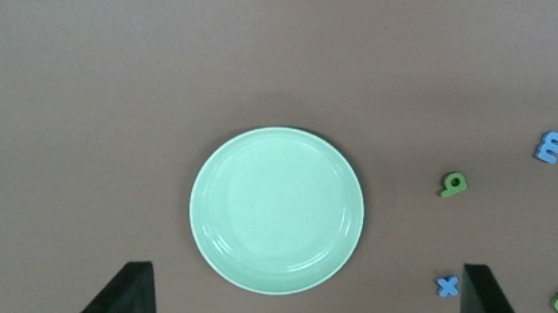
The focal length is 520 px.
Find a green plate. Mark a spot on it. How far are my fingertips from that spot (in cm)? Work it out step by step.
Where the fingertips would meet: at (307, 294), depth ≈ 16.4 cm
Green plate: at (277, 198), depth ≈ 61.9 cm
Forward = object depth - fingertip depth = 61.9 - 16.4 = 45.5 cm
Right of the fingertips ≈ -6.4 cm
Down from the fingertips ≈ 5.8 cm
Distance = √(forward² + right² + down²) = √(45.5² + (-6.4)² + 5.8²) = 46.3 cm
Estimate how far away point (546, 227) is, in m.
0.646
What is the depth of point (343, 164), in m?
0.600
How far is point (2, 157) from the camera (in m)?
0.600
